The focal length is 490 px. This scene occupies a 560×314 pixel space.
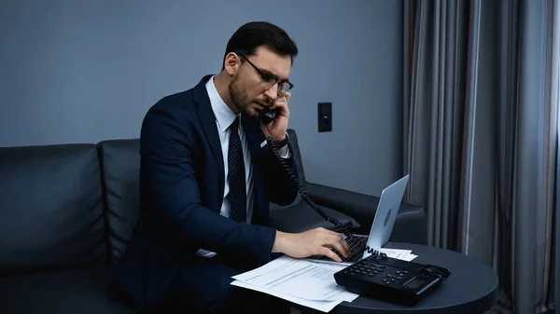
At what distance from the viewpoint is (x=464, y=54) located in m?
2.34

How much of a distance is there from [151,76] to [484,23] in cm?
153

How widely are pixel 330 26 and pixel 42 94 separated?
145 centimetres

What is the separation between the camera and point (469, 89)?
7.50ft

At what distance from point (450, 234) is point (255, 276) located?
5.39 feet

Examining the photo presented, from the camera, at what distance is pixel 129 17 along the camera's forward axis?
2.10 meters

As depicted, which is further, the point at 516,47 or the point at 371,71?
the point at 371,71

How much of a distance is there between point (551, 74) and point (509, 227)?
0.70 meters

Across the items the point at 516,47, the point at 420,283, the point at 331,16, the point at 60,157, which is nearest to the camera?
the point at 420,283

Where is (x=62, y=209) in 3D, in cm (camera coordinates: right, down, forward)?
(-77, 18, 172)

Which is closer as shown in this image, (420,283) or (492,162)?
(420,283)

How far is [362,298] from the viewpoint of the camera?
1.05 metres

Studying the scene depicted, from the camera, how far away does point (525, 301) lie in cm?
213

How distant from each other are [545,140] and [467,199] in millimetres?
443

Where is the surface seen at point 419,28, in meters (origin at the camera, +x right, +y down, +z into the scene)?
(0.73, -0.67, 2.54)

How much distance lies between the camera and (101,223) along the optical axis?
180cm

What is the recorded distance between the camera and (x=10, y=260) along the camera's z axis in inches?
64.0

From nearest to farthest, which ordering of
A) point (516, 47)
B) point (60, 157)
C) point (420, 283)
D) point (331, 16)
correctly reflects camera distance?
point (420, 283) < point (60, 157) < point (516, 47) < point (331, 16)

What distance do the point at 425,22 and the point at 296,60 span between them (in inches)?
27.0

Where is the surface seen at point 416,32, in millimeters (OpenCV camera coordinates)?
(719, -658, 2570)

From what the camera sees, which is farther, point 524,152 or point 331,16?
point 331,16

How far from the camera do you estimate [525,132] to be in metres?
2.06

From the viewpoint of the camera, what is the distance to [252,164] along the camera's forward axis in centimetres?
161
